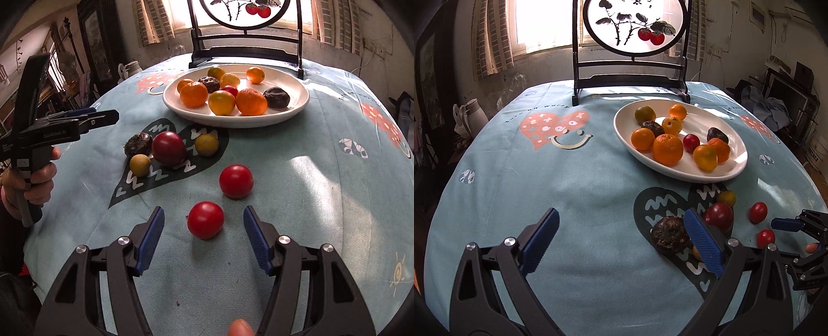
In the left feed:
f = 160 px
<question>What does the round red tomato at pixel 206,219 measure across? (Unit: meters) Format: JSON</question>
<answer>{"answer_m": 0.029}</answer>
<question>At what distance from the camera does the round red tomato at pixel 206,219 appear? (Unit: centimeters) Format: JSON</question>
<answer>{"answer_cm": 11.3}</answer>
